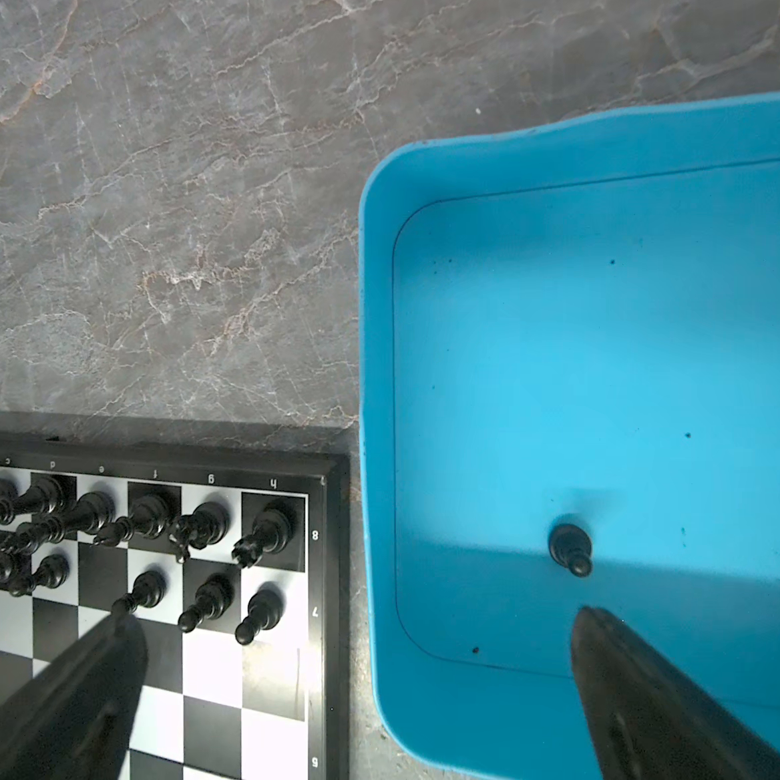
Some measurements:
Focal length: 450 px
- Would swinging the camera left bring the black pawn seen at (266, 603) closer to the middle of the image?
- yes
- Hit the black pawn from its left side, as seen in the image: would it move toward the picture's middle?
- yes
